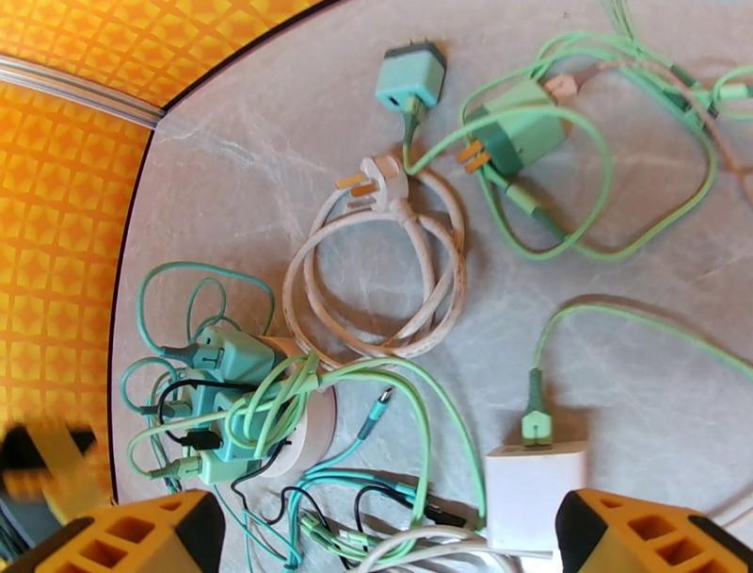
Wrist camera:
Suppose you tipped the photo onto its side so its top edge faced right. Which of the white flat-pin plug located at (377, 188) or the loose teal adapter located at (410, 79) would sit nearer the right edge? the loose teal adapter
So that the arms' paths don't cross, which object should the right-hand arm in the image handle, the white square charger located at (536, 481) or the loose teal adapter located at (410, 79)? the white square charger
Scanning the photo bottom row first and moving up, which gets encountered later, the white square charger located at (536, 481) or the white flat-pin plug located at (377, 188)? the white flat-pin plug
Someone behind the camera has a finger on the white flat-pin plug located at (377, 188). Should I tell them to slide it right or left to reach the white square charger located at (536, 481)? right
